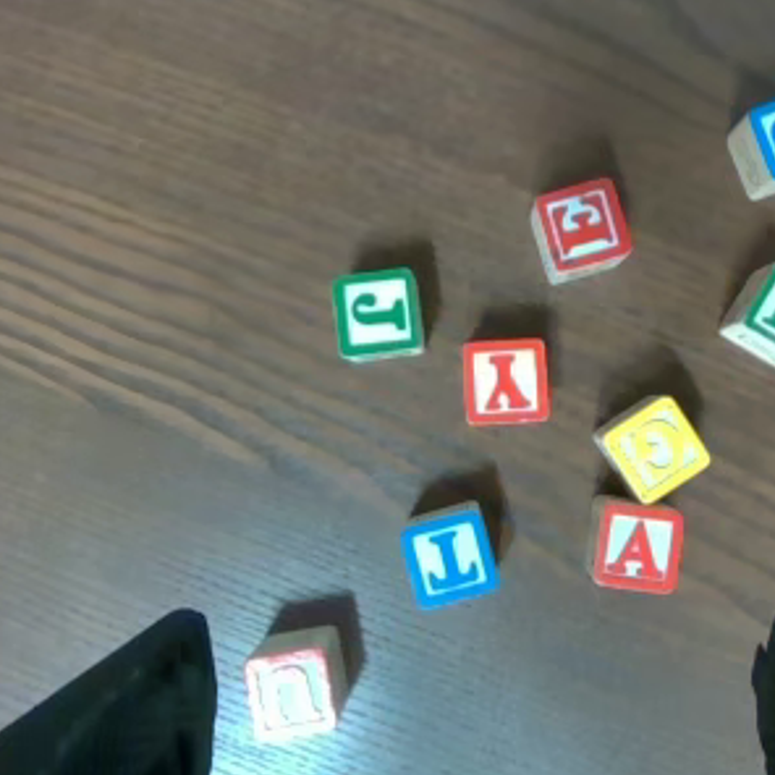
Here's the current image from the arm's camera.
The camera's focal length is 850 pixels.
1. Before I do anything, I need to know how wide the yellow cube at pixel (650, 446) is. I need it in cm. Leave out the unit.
3.2
